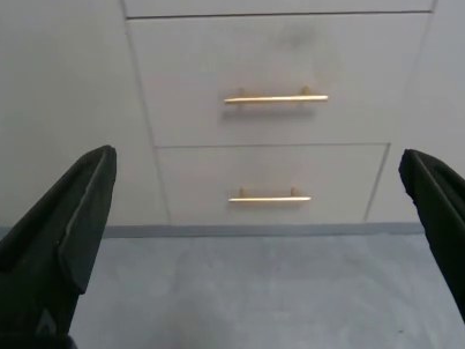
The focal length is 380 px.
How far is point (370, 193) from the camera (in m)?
0.77
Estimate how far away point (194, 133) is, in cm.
64.2
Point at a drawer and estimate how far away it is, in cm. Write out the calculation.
Location: (331, 172)
Opposite edges: (166, 186), (373, 183)
Apparent size = sqrt((373 - 166)^2 + (186 - 183)^2) = 207 px
Real size ≈ 41.0 cm
Depth = focal length * real size / apparent size = 380 * 41.0 / 207 = 75.3 cm
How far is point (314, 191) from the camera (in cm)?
76.0
